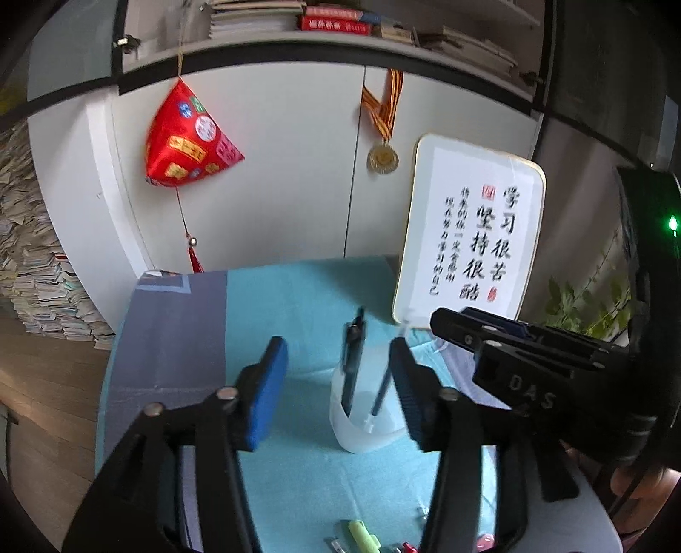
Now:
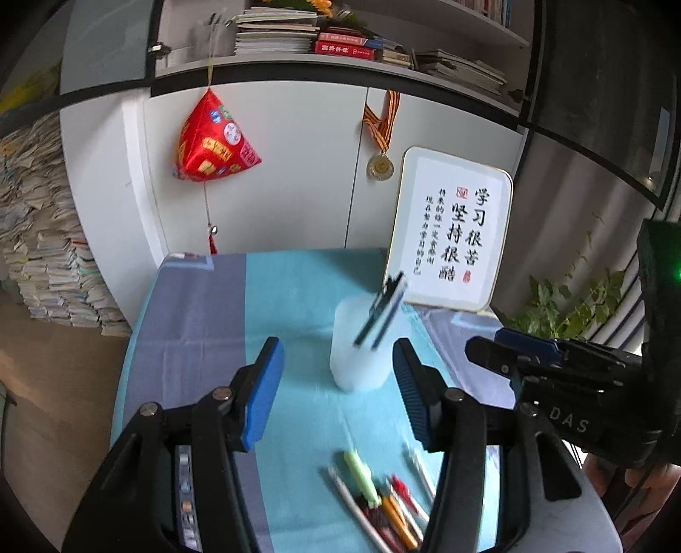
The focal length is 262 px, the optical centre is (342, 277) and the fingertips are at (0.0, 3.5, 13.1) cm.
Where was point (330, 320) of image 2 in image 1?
[329, 358]
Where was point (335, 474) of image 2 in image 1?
[340, 547]
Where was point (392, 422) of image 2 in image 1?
[405, 482]
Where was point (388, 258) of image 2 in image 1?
[399, 275]
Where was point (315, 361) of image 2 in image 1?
[312, 412]
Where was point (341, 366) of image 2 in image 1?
[343, 418]
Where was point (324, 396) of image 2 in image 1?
[323, 457]
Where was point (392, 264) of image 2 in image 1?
[404, 283]
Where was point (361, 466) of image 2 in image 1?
[369, 538]
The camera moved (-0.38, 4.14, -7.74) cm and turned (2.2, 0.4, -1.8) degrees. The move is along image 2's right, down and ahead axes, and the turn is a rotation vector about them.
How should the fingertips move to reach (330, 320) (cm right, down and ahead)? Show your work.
Match in image 1: (329, 358)
Lens distortion: small
Without the rotation = (329, 358) rotated by (-2.2, -0.4, 1.8) degrees = (324, 369)
Parallax in y = 369 - 320 = 49 px
Pixels from centre = 369 - 277 = 92 px
Depth = (focal length * move down - pixels from centre * move ahead) / parallax = (262 * 4.14 - 92 * (-7.74)) / 49 = (1084.68 - (-712.08)) / 49 = 1796.76 / 49 = 36.7 cm
Right of the camera = (x - centre x) * depth / focal length = (330 - 342) * 36.7 / 262 = -1.7 cm
Down from the camera = (y - centre y) * depth / focal length = (320 - 277) * 36.7 / 262 = 6.0 cm
Offset = (right, down, depth) - fingertips = (-1.7, 6.0, 36.7) - (0.0, 3.5, 13.1) = (-1.7, 2.5, 23.6) cm
Between the fingers? no
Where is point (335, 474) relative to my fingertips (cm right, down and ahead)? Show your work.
Match in image 1: (340, 547)
Lens distortion: too large to triangulate
Estimated depth ≈ 20.0 cm
Right of the camera ≈ -0.6 cm
Down from the camera ≈ 19.0 cm
Offset = (right, down, depth) - fingertips = (-0.6, 19.0, 20.0) - (0.0, 3.5, 13.1) = (-0.6, 15.5, 6.9) cm
Between the fingers? no
